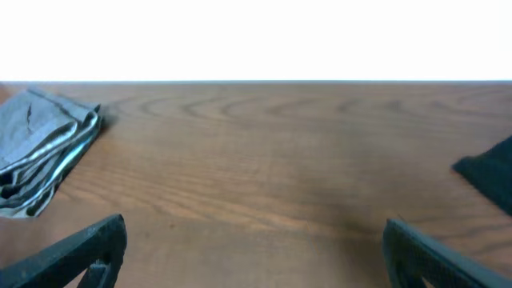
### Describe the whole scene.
A brown wooden tabletop fills most of the view, with a plain white area beyond its far edge. A greyish-blue piece of cloth lies at the left, and part of a dark cloth-like item shows at the right edge. The dark tips of a gripper poke in at the two lower corners.

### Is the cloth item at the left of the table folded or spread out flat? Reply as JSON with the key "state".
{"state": "folded"}

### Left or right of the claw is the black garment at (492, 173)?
Right.

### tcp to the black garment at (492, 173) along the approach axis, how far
24.0 centimeters.

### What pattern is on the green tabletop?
The tabletop is brown, with a wood-grain pattern.

